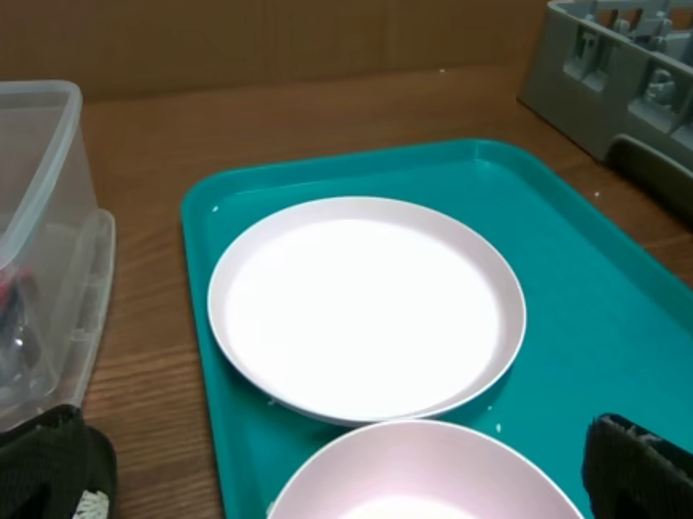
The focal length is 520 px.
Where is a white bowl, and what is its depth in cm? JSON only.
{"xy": [410, 478], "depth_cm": 21.4}
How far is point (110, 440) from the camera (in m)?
0.252
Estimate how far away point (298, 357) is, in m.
0.287
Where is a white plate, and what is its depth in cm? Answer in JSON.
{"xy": [367, 304], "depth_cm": 32.1}
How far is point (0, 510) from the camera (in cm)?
7.1
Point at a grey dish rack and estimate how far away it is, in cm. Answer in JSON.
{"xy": [673, 81], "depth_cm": 41.5}
